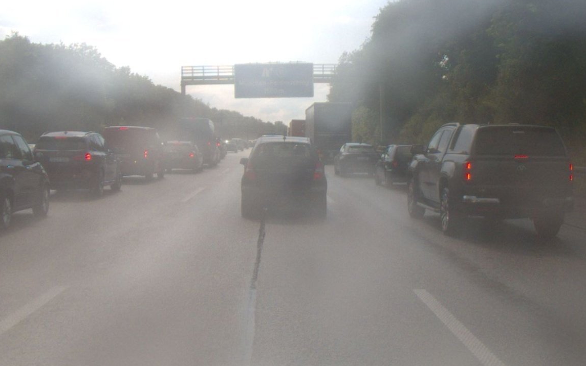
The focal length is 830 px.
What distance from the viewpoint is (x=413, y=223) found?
15695mm

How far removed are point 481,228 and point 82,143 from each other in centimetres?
1193

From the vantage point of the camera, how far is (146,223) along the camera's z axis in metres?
15.1

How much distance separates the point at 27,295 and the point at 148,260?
95.9 inches

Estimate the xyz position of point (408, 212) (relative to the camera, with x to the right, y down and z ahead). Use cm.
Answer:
(250, 60, 1796)

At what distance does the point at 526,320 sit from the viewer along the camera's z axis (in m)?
7.22

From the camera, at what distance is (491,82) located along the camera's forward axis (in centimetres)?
5500

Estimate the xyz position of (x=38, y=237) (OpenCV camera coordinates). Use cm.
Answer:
(-405, 83, 1320)

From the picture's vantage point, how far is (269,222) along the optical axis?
1571cm

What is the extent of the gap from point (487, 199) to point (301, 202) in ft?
14.9

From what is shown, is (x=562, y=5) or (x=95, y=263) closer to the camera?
(x=95, y=263)

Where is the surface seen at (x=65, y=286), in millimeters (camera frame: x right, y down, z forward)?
(-2375, 1024, 8688)

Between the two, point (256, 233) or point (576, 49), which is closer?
point (256, 233)

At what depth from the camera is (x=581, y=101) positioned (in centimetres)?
4018

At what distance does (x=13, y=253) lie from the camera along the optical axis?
11.2 meters

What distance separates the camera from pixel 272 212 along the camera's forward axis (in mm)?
16392

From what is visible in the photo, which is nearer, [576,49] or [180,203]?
[180,203]

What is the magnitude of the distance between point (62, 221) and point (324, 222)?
4.99m

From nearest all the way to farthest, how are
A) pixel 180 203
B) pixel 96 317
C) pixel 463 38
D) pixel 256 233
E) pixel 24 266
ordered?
pixel 96 317 < pixel 24 266 < pixel 256 233 < pixel 180 203 < pixel 463 38

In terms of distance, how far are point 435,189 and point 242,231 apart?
3.36 metres

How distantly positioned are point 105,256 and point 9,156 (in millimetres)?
3379

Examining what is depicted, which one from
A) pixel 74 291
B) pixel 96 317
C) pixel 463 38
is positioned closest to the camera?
pixel 96 317

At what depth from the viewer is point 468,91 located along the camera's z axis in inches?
2577
